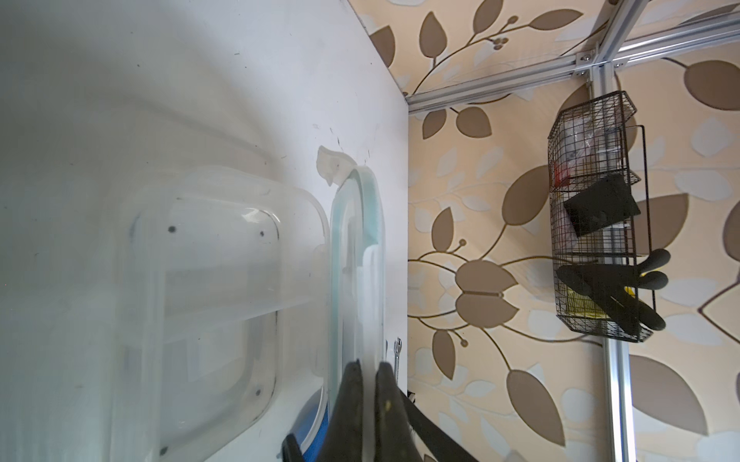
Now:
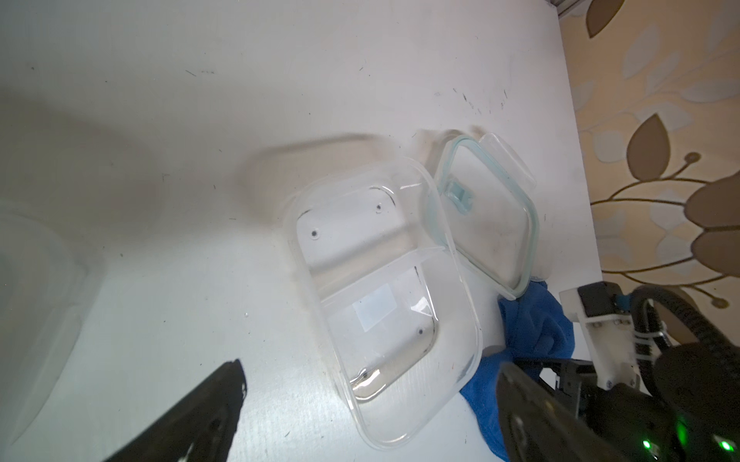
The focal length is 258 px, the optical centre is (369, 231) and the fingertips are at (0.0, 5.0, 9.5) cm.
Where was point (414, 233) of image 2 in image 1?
[288, 277]
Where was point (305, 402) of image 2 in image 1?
out of view
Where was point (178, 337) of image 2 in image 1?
out of view
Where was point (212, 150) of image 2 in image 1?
out of view
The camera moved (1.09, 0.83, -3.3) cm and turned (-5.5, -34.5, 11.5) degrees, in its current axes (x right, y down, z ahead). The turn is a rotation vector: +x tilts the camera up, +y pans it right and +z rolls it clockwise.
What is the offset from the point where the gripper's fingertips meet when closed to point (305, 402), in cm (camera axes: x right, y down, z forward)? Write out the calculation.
Match in image 1: out of view, so can't triangulate
Depth ≈ 21.5 cm
Right of the camera ≈ -5.3 cm
Down from the camera ≈ 13.4 cm
From the fingertips = (right, down, depth) − fingertips = (-5.3, 13.4, 21.5) − (0.0, 5.0, 9.5) = (-5.3, 8.4, 12.0) cm
Between the fingers? no
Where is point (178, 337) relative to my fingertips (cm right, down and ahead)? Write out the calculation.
Match in image 1: out of view, so can't triangulate
Depth ≈ 17.8 cm
Right of the camera ≈ -13.2 cm
Down from the camera ≈ 6.9 cm
From the fingertips = (right, down, depth) − fingertips = (-13.2, 6.9, 17.8) − (0.0, 5.0, 9.5) = (-13.2, 1.9, 8.3) cm
Between the fingers? no
